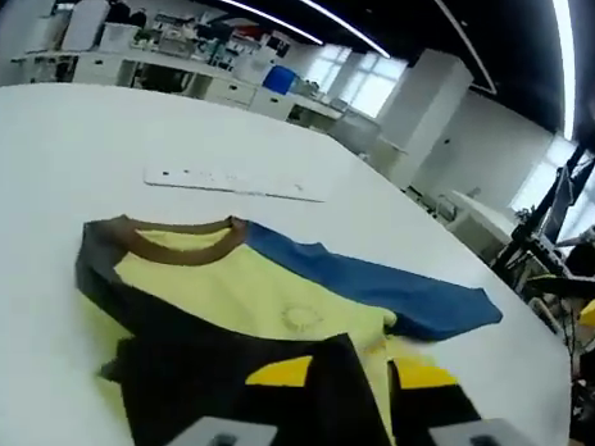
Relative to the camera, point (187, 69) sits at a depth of 181.6 cm.
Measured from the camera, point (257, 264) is 25.8 cm away.
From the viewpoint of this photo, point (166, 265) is 20.8 cm away.
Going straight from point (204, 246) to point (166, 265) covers 4.7 cm.
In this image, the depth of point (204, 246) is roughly 24.7 cm.
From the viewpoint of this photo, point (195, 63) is 211.0 cm away.
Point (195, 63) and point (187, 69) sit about 40.4 cm from each other.
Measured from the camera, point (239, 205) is 35.1 cm away.
